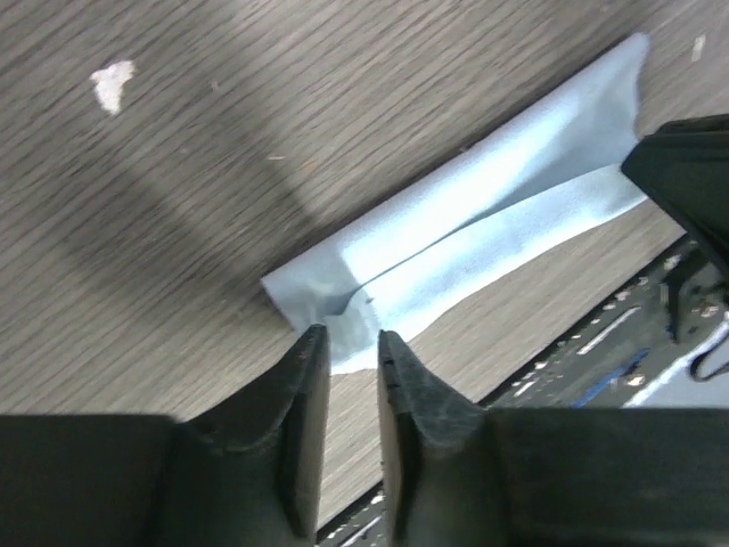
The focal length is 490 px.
If I'm looking through this camera, how far away is the spot at [406, 364]? No need to be exact.

It's roughly 109 mm from the lens.

Please tell me the depth of the spot at [600, 149] as seen from the camera. No need to be exact.

That's 168 mm.

Which one's nearer, the spot at [715, 309] or the spot at [353, 433]?

I'd say the spot at [353, 433].

In terms of depth, which comes first from the camera: the spot at [382, 239] or the spot at [113, 452]?

Should be the spot at [113, 452].

Give the depth of the spot at [682, 307] relative to the camera. No need to be exact.

The camera is 261 mm from the spot at [682, 307].

Work out how far the spot at [682, 307] is from the spot at [600, 149]. No need to be exact.

Approximately 142 mm.

